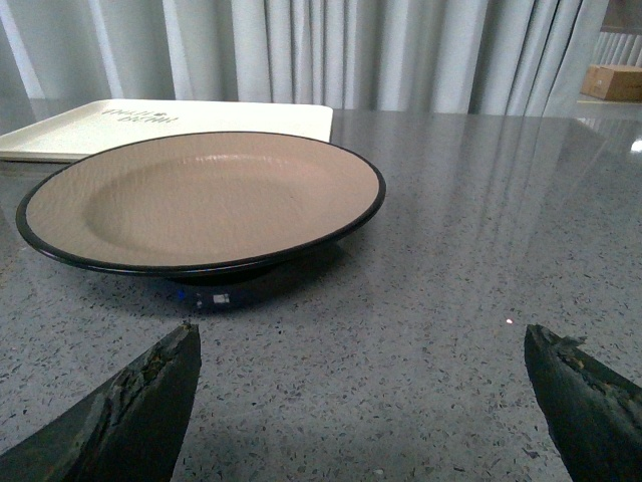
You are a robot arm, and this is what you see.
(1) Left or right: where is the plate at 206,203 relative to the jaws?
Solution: That's left.
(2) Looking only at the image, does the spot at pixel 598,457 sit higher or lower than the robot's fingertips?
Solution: In the image, the spot at pixel 598,457 appears lower than the robot's fingertips.
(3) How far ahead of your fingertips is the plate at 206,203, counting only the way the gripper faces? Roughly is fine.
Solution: Roughly 20 centimeters.
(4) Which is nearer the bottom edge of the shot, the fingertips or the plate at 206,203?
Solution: The fingertips are nearer the bottom of the shot than the plate at 206,203.
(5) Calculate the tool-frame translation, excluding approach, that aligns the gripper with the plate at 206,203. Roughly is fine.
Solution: You'd move 9 centimeters to the left and 5 centimeters down.
